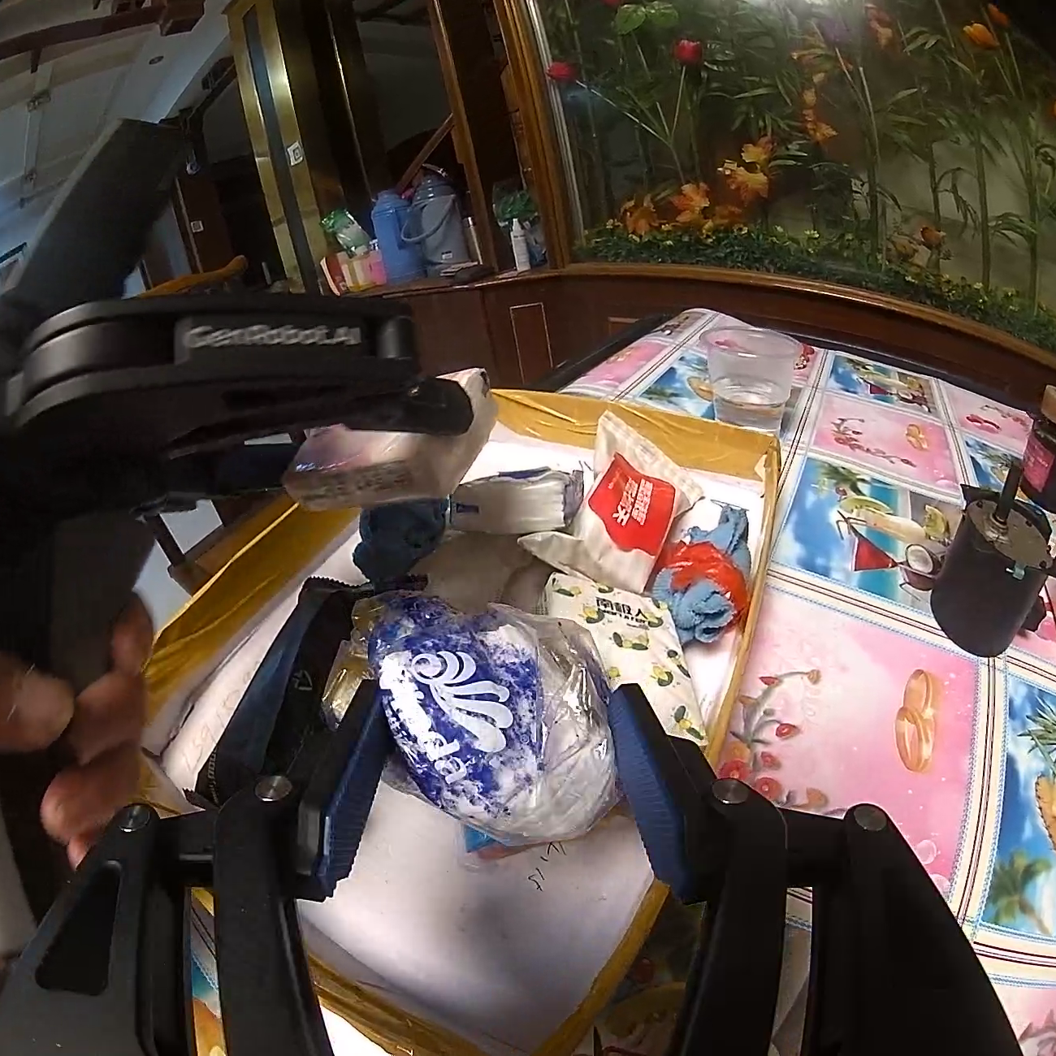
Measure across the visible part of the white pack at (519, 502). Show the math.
True span ~ 5.8 cm
Endpoints: (454, 509), (582, 496)
Apparent span = sqrt((582 - 454)**2 + (509 - 496)**2) = 129 px
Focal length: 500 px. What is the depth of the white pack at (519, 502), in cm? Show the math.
Distance = focal length * true span / apparent span = 500 * 5.8 / 129 = 22.5 cm
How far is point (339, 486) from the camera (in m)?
0.175
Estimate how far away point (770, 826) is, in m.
0.061
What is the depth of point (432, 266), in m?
1.442
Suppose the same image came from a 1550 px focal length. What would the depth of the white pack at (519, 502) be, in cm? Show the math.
Distance = focal length * true span / apparent span = 1550 * 5.8 / 129 = 69.7 cm
